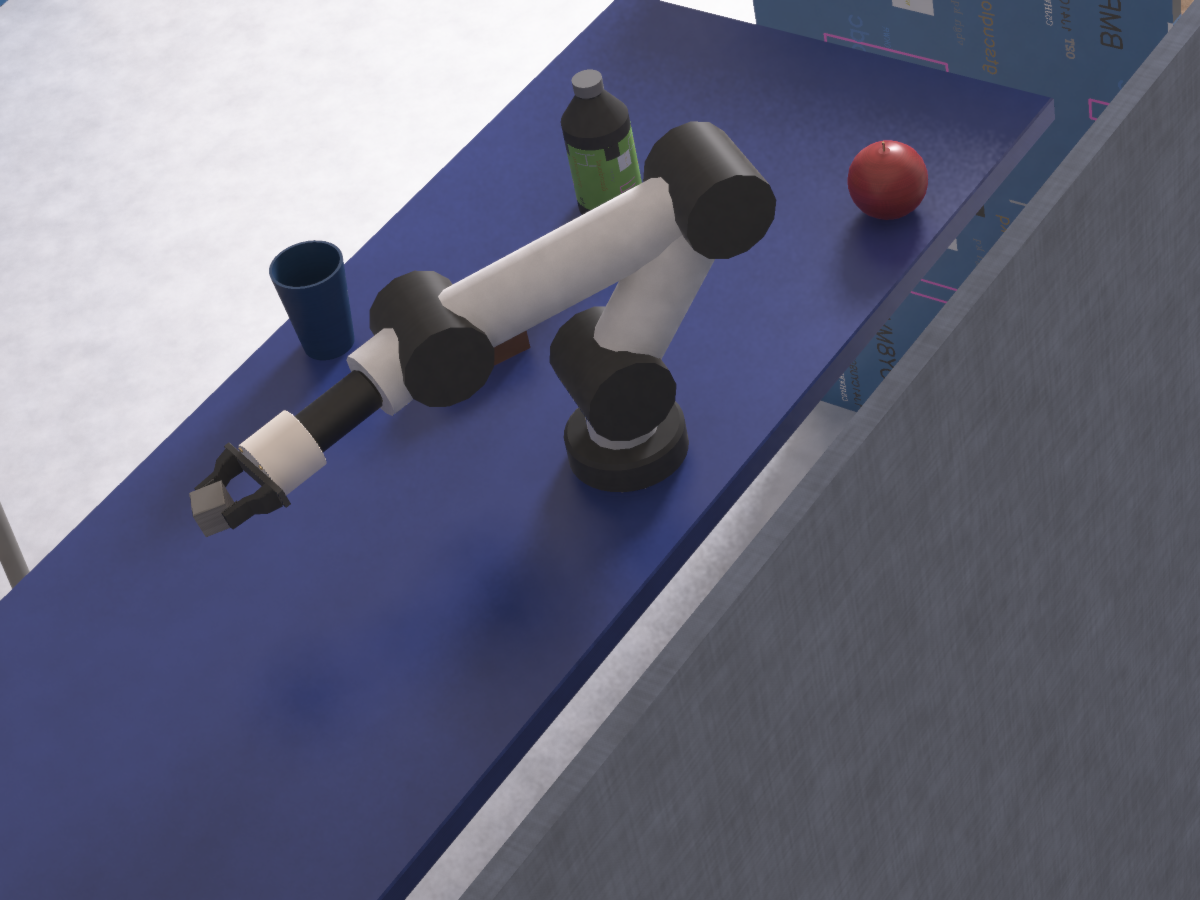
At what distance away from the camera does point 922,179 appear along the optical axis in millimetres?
2793

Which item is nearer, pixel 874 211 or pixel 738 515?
pixel 874 211

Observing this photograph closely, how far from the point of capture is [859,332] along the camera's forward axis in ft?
8.924

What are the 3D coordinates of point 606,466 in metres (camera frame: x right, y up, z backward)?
(0.006, -0.015, -2.584)

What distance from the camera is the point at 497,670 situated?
246.7 cm

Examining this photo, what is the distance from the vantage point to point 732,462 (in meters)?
2.610

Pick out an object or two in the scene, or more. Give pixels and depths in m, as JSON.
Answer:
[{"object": "cup", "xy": [315, 297], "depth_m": 2.746}, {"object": "block", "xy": [210, 507], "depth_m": 2.463}]

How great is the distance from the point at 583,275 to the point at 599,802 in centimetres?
71.2

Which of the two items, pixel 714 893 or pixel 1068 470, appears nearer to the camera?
pixel 714 893

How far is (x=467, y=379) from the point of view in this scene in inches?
99.50

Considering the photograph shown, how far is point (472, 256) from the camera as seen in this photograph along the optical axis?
289.3cm

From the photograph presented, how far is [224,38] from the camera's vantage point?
15.674ft

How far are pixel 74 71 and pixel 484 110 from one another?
0.750m

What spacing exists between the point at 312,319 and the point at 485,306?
0.319 meters

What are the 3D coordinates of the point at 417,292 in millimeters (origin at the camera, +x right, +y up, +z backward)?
(-160, 138, -2528)

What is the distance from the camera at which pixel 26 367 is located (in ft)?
13.844

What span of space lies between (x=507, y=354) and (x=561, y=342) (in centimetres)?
19.6

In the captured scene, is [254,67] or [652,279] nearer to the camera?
[652,279]
